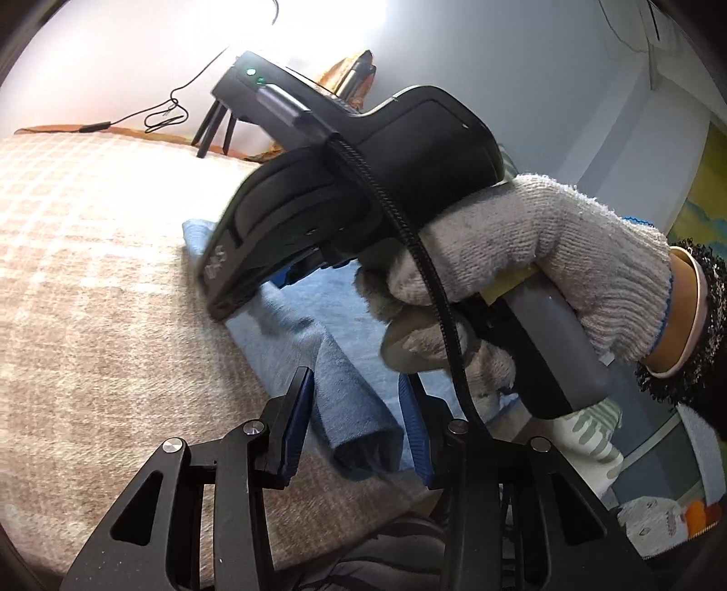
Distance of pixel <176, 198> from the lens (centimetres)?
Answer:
26.0 cm
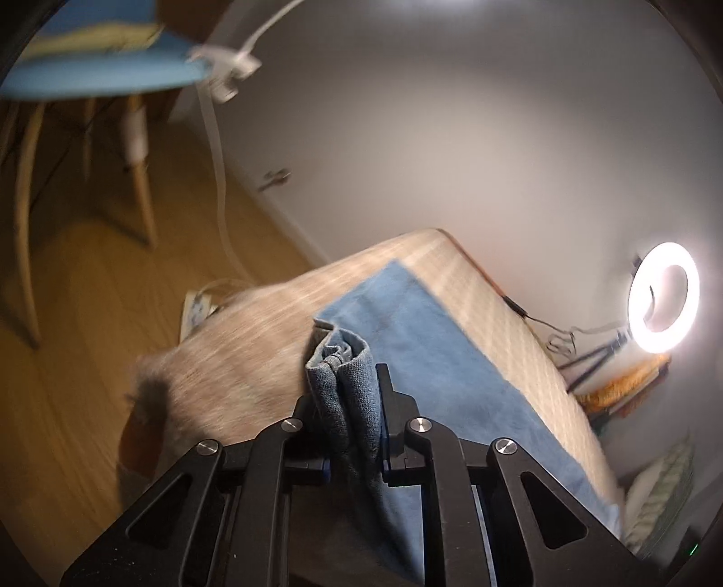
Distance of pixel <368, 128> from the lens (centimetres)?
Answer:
63.9 cm
